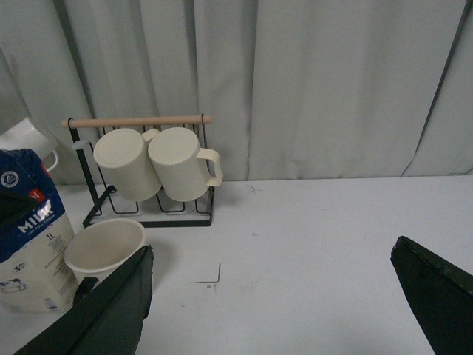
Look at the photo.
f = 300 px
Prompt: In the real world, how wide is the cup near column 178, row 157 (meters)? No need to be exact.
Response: I'd estimate 0.09 m.

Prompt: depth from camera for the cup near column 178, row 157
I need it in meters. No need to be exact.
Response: It's roughly 0.41 m from the lens.

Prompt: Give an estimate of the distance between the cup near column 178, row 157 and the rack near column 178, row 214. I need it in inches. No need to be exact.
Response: Somewhere around 6 in.

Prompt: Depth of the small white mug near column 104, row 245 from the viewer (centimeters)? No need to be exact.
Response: It's 40 cm away.

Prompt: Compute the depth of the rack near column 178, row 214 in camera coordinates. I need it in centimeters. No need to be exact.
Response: Depth: 53 cm.

